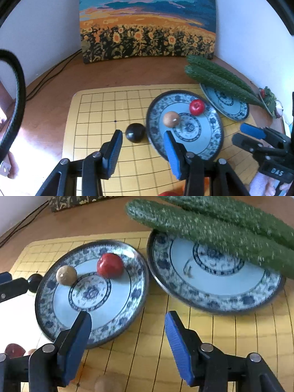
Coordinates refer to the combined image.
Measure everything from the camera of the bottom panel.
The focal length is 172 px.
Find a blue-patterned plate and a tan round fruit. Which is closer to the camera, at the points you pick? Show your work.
Blue-patterned plate: at (128, 306), depth ≈ 17.1 cm
Tan round fruit: at (66, 275), depth ≈ 20.0 cm
Compare the depths: 17.1 < 20.0
Closer: blue-patterned plate
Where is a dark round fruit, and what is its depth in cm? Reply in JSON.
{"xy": [34, 281], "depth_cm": 21.2}
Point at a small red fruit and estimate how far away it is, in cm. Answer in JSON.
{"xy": [110, 265], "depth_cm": 18.5}
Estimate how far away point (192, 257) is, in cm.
19.2
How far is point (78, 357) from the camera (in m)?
0.081
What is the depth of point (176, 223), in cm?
17.6
